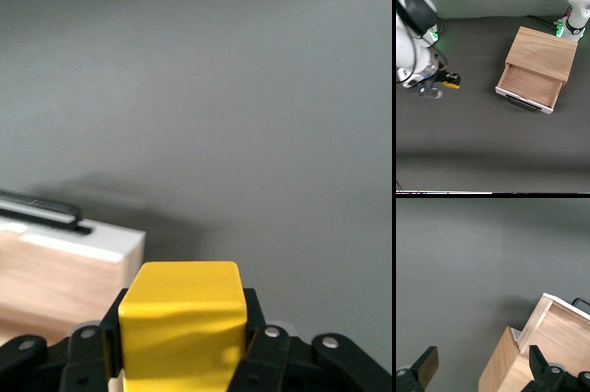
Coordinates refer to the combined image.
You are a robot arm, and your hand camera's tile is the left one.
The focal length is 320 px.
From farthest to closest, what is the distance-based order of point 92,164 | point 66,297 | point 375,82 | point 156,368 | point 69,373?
point 92,164 > point 66,297 > point 375,82 > point 156,368 > point 69,373

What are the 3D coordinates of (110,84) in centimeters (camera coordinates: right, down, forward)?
(-13.6, -17.9, 50.8)

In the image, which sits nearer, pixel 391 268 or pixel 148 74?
pixel 148 74

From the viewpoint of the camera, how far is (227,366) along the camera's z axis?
0.416ft

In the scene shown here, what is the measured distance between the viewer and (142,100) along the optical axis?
20.00 inches

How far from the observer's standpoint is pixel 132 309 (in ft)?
0.406

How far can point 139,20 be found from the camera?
471mm

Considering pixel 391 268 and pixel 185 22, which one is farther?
pixel 391 268

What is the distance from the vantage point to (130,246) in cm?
43.9

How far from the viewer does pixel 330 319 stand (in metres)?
0.580

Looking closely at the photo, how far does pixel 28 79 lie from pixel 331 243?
1.904ft

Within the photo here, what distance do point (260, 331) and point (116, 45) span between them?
48.8 centimetres

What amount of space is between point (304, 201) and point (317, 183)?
0.035 meters

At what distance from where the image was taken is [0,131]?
0.566m

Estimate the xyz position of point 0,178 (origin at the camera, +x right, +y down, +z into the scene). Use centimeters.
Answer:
(-36.8, -3.3, 59.7)

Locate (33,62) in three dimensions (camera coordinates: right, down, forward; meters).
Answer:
(-0.265, -0.218, 0.517)

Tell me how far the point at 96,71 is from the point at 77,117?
0.271 feet

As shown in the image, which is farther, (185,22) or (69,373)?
(185,22)

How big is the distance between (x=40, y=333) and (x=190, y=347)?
0.538 m

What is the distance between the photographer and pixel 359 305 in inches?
22.08

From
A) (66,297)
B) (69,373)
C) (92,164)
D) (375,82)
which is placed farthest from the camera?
(92,164)

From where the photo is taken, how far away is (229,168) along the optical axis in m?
0.520

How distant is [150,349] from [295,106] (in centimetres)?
43.4
